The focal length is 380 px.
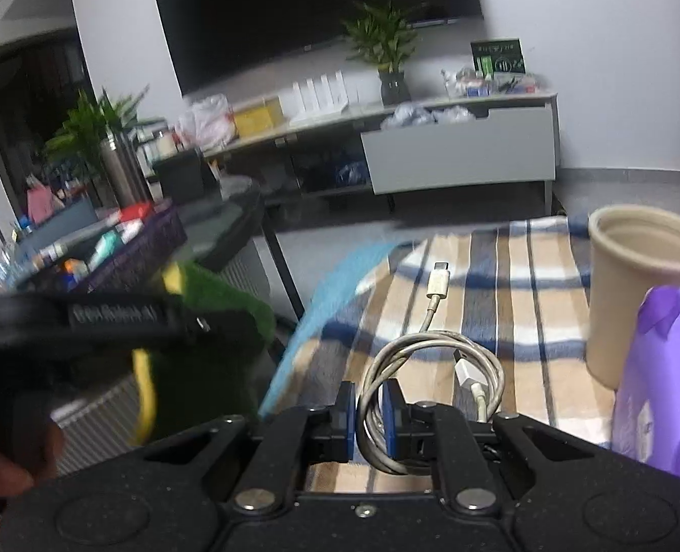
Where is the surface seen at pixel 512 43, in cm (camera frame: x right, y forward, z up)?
(62.3, 110.8, 89.1)

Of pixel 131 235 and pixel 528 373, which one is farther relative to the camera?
pixel 131 235

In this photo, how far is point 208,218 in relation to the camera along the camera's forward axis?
1.887 ft

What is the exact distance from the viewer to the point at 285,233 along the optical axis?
1642 millimetres

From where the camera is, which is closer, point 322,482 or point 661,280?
point 661,280

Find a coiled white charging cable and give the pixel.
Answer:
(465, 375)

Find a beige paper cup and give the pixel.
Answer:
[642,288]

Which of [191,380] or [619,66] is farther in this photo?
[619,66]

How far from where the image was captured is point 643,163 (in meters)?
1.237

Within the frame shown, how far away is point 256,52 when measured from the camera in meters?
1.447

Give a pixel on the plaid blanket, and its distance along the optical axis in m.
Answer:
[516, 299], 0.316 m

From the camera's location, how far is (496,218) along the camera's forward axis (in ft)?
4.225

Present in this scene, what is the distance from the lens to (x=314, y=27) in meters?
1.323

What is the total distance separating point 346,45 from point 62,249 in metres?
1.391

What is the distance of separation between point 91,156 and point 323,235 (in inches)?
39.06

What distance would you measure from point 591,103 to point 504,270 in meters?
1.427

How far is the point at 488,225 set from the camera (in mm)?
1258

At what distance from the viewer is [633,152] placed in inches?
48.71

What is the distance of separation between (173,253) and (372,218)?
45.46 inches

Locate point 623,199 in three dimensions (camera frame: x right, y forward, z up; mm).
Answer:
(1146, 1195, 335)
